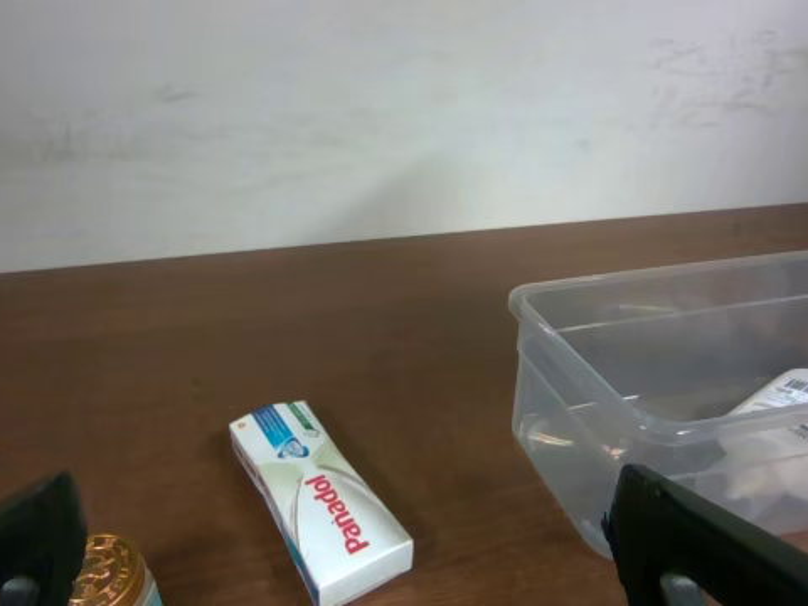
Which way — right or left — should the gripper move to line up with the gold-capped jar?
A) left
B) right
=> A
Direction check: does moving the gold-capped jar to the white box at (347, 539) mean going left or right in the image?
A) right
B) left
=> A
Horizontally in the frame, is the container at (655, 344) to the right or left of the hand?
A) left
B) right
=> B
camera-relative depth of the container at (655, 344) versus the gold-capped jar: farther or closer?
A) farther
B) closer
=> A
